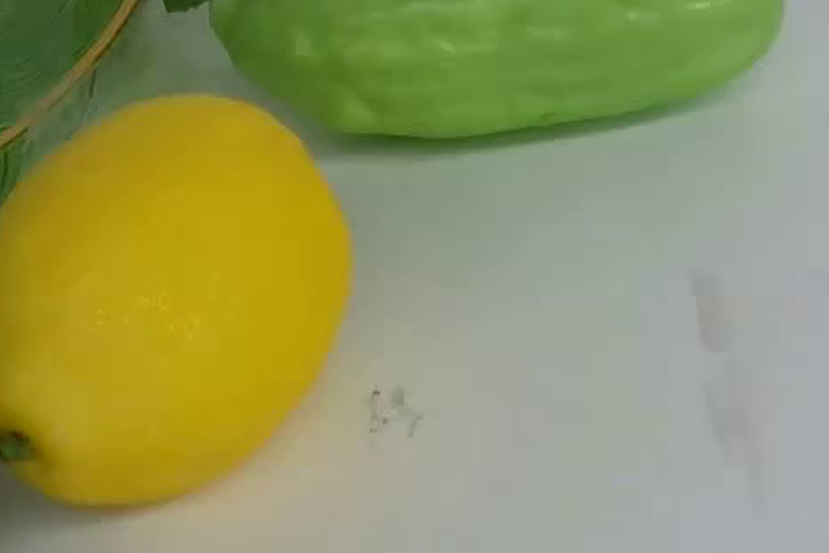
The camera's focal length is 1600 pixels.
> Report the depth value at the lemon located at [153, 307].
Around 272 millimetres
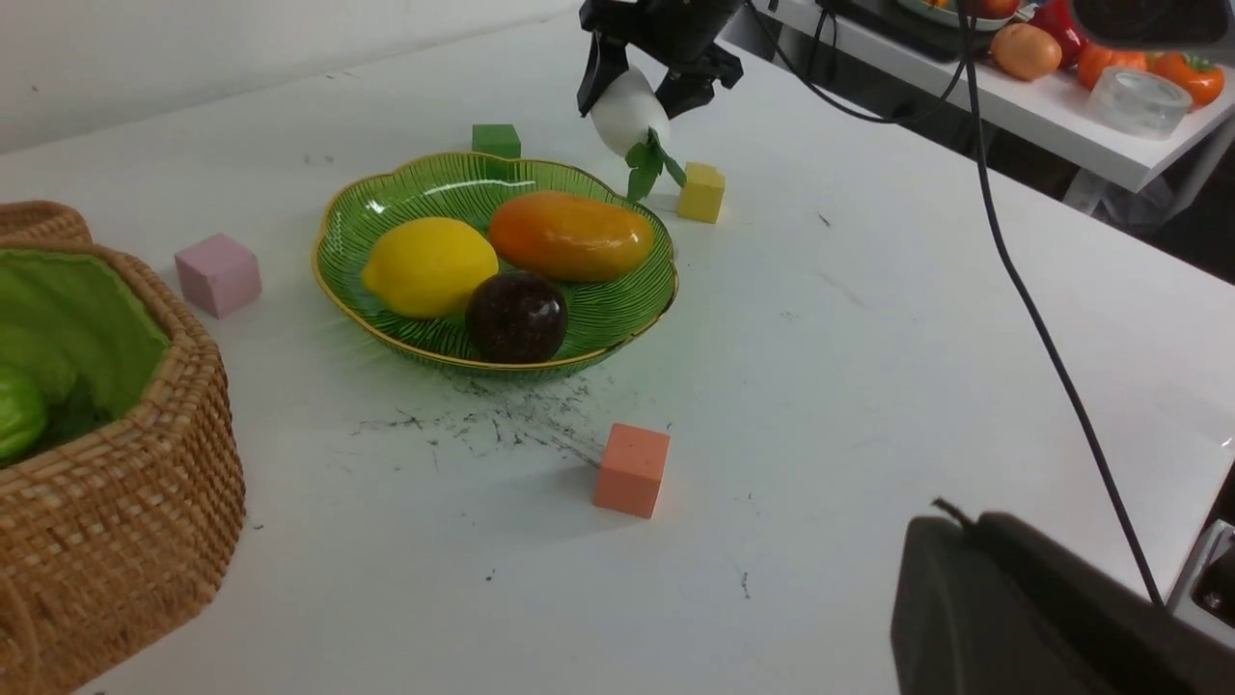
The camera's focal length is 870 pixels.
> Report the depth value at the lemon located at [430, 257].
Around 538 millimetres
